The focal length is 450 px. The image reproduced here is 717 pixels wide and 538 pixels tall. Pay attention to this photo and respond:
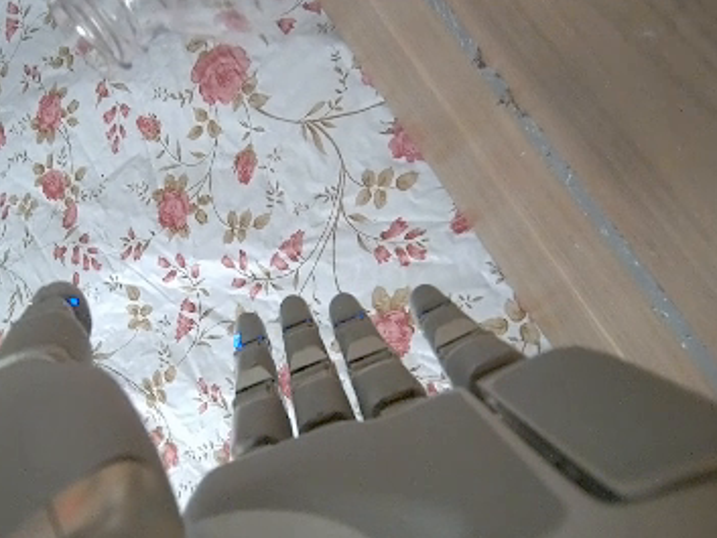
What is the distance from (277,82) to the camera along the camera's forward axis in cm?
60.7

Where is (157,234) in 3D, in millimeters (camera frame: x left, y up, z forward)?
(288, 49, 612)

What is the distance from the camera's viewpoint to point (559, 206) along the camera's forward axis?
30.5cm

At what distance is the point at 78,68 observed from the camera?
0.66 metres

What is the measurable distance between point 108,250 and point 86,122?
195 millimetres

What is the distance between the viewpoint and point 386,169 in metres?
0.57

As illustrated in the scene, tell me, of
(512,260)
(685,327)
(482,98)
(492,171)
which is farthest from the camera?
(512,260)

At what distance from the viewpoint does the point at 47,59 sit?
67.1 centimetres

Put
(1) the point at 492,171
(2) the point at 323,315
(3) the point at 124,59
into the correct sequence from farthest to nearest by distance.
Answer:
1. (3) the point at 124,59
2. (2) the point at 323,315
3. (1) the point at 492,171

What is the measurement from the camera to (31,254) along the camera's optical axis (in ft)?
2.11

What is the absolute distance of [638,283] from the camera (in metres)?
0.27

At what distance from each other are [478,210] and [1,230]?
0.74m

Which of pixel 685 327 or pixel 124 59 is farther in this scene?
pixel 124 59

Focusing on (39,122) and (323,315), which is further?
(39,122)

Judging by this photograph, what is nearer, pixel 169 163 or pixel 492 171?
pixel 492 171

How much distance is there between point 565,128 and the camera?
9.84 inches

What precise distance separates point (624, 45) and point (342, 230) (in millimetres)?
407

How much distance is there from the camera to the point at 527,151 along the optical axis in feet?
0.99

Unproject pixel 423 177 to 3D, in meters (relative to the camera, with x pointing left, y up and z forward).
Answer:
(-0.066, 0.094, 0.567)

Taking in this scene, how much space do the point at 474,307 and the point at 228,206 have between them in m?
0.33

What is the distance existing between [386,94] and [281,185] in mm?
156

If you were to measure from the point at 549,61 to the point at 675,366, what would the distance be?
0.17 meters

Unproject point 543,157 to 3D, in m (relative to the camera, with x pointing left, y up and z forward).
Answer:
(-0.093, 0.053, 0.286)
